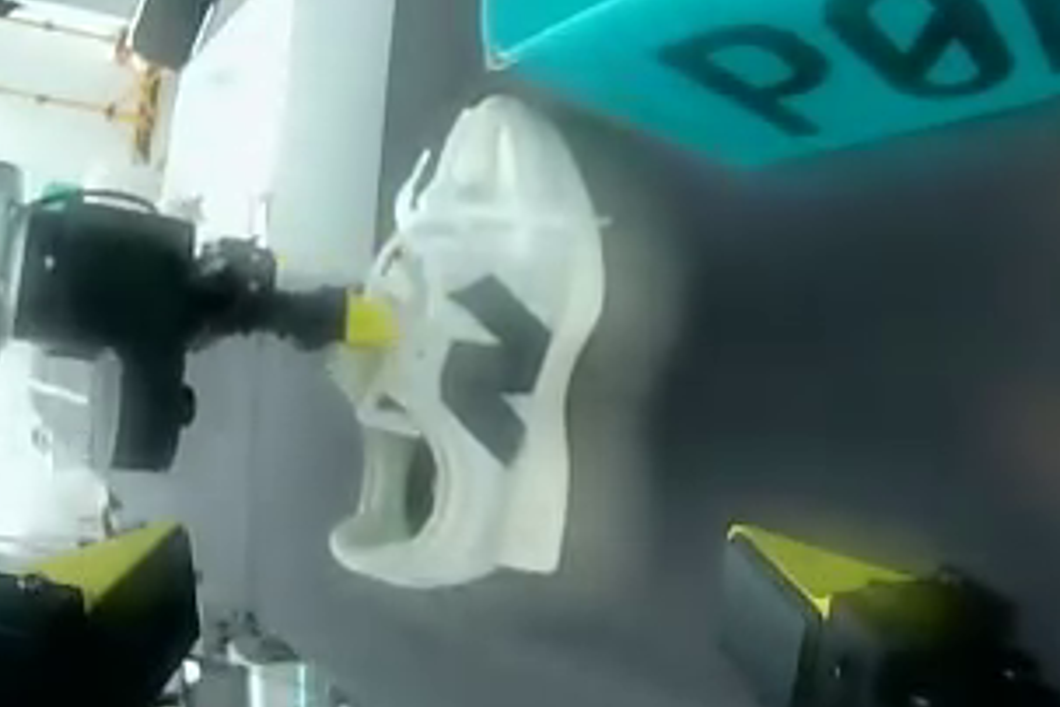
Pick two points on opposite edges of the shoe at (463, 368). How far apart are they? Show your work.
Physical size ~ 27.5 cm
Endpoints: (426, 587), (510, 100)
Size in pixels = sqrt((510 - 426)**2 + (587 - 100)**2) = 494 px
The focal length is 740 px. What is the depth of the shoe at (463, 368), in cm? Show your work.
Distance from the camera = focal length * physical size / size in pixels = 740 * 27.5 / 494 = 41.2 cm
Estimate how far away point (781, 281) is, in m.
0.32
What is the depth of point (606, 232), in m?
0.41
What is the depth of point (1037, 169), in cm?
22.2
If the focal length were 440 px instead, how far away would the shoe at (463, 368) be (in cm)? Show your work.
Distance from the camera = focal length * physical size / size in pixels = 440 * 27.5 / 494 = 24.5 cm
